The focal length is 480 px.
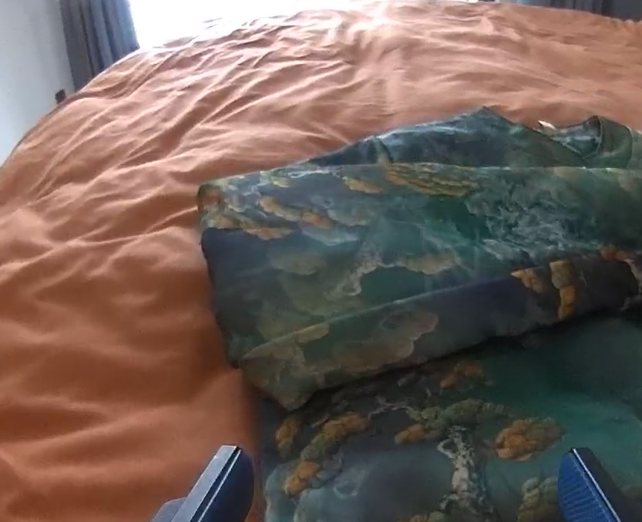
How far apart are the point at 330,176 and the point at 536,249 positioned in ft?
0.507

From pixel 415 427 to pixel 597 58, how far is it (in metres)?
0.979

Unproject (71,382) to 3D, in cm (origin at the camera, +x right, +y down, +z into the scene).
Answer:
(-15.0, 6.5, 24.7)

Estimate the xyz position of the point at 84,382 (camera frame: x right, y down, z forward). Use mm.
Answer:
(-140, 65, 247)

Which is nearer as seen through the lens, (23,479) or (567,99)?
(23,479)

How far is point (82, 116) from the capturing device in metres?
0.703

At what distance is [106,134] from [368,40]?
52.0 centimetres

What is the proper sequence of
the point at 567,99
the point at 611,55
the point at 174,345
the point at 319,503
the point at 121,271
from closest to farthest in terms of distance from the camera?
1. the point at 319,503
2. the point at 174,345
3. the point at 121,271
4. the point at 567,99
5. the point at 611,55

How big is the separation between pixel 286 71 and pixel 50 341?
58.4 cm

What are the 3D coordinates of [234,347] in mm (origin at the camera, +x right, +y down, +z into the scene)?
(-47, 45, 251)

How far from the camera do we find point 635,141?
0.417 m

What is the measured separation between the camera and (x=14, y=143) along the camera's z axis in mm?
1762

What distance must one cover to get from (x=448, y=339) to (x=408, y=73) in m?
0.555

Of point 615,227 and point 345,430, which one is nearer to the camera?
point 345,430

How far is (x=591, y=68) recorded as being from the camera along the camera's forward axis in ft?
2.501

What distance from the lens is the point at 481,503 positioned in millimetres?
152

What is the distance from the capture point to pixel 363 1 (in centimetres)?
130.7

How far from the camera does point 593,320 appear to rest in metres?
0.233

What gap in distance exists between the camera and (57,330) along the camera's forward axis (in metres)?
0.283

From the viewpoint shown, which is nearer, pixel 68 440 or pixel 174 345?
pixel 68 440

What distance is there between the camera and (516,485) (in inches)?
6.10

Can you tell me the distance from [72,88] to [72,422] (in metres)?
2.563

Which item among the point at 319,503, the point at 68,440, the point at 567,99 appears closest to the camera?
the point at 319,503
